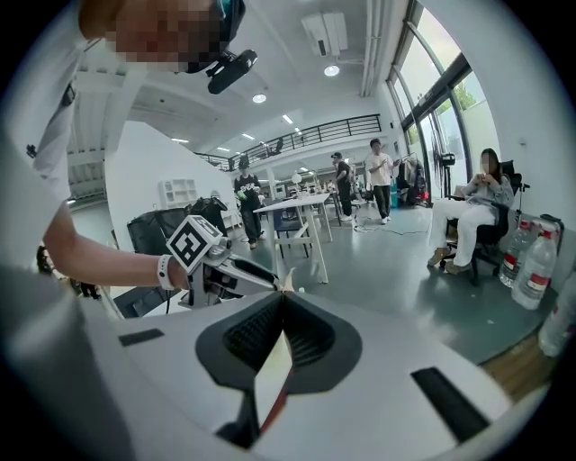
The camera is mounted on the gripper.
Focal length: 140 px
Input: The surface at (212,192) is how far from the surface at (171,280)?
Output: 4.72 m.
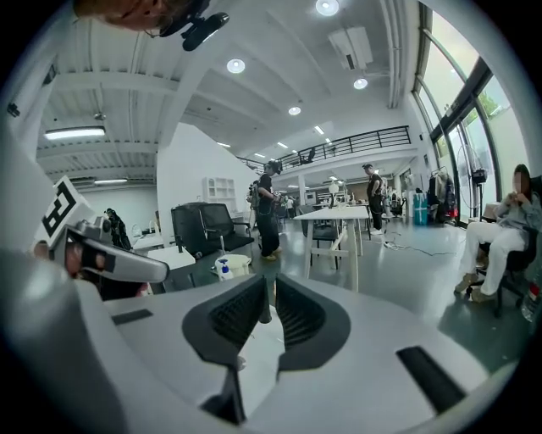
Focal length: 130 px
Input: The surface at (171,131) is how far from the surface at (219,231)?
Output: 2.02 m.
